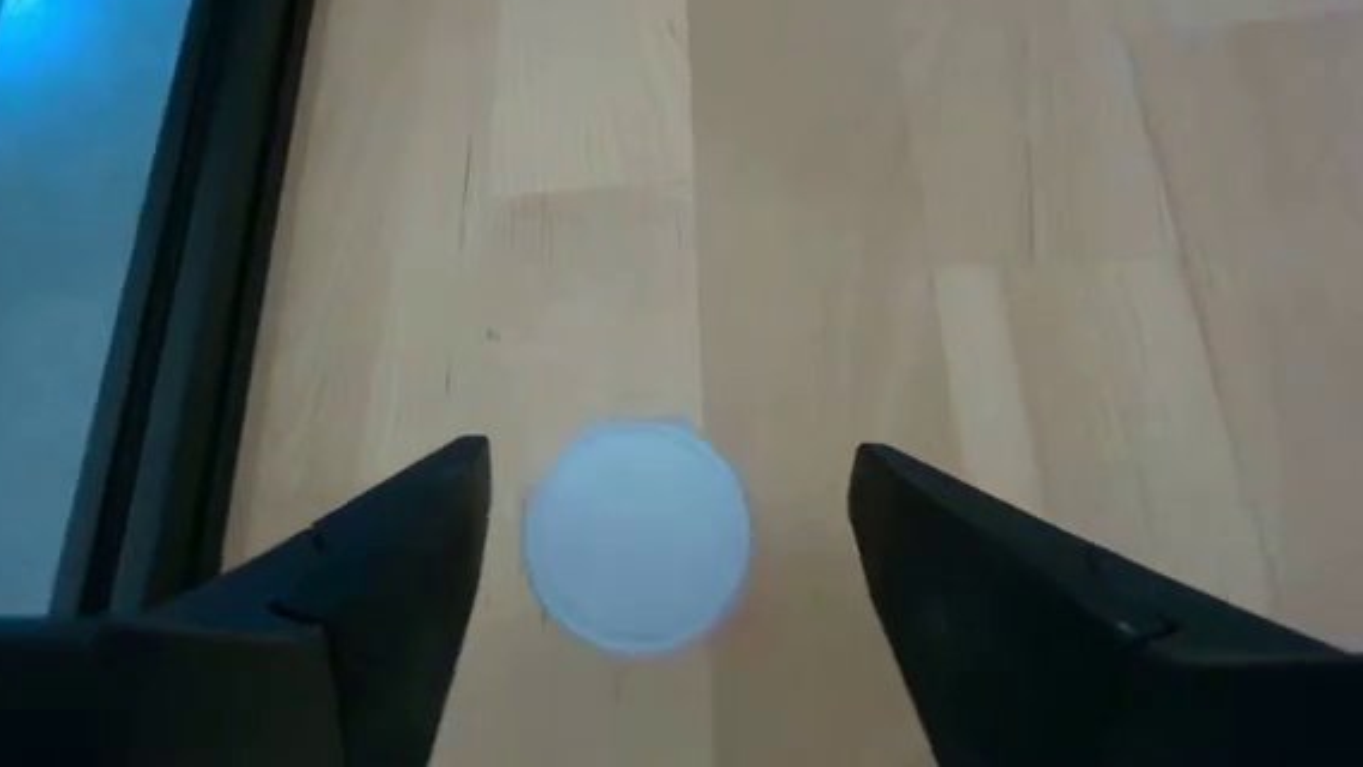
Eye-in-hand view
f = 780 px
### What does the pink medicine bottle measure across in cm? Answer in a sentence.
The pink medicine bottle has a width of 2.5 centimeters.

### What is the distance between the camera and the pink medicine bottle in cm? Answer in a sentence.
The camera depth at the pink medicine bottle is 8.4 centimeters.

